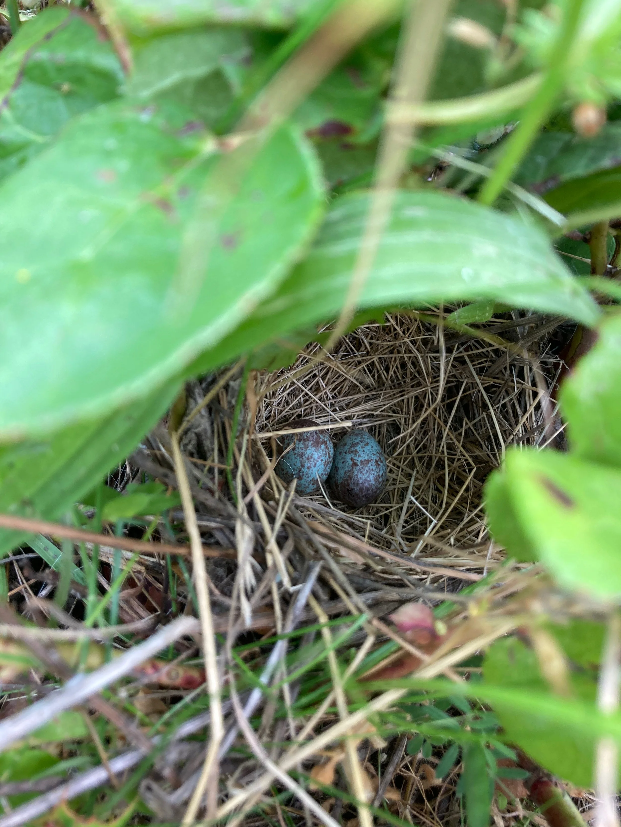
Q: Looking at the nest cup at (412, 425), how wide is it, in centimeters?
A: The nest cup at (412, 425): about 7.4cm.
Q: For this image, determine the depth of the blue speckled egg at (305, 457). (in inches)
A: Somewhere near 6.4in.
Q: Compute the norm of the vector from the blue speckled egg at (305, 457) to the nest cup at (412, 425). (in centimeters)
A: I get 3.2cm.
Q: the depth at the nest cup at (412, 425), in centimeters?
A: About 17.4cm.
